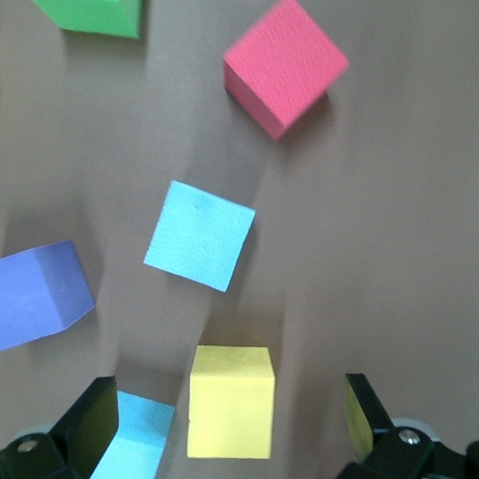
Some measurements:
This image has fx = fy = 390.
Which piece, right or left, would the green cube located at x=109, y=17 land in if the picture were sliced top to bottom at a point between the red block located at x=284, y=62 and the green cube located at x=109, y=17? Left.
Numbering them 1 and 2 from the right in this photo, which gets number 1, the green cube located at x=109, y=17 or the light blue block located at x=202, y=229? The light blue block.
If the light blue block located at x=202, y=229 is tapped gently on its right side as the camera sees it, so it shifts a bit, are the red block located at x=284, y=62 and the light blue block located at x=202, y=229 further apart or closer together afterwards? Further apart.
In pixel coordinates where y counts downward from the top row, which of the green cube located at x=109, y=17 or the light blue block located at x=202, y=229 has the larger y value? The light blue block.
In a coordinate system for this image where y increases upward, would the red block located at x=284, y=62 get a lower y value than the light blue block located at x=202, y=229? No.
